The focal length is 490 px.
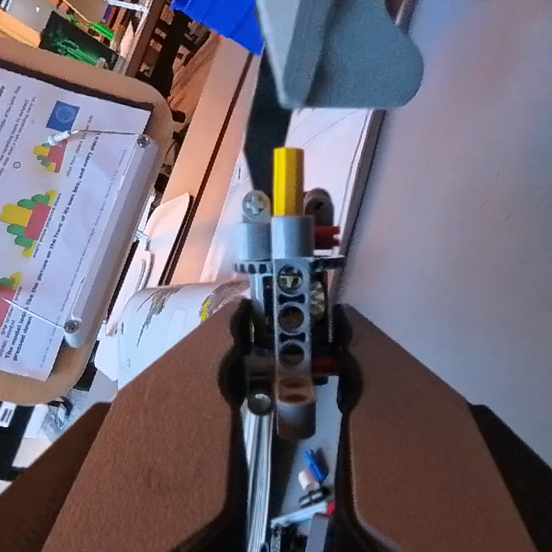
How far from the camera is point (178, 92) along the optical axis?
3.946 metres

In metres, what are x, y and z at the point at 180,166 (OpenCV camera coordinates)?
(-0.125, -0.132, 0.685)

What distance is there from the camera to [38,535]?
6.6 cm

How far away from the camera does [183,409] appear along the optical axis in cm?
9.0

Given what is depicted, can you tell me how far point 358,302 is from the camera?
24.0 centimetres

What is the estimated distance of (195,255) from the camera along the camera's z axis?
484 millimetres

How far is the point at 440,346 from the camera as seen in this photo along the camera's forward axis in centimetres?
18.6

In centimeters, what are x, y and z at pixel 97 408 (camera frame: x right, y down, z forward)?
(-3.4, 2.6, 9.1)

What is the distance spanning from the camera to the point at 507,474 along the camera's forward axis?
74mm

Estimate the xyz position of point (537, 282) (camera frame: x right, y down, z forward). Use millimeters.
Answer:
(87, 4, 163)

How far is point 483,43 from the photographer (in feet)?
0.812

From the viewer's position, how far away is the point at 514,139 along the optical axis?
20.2cm
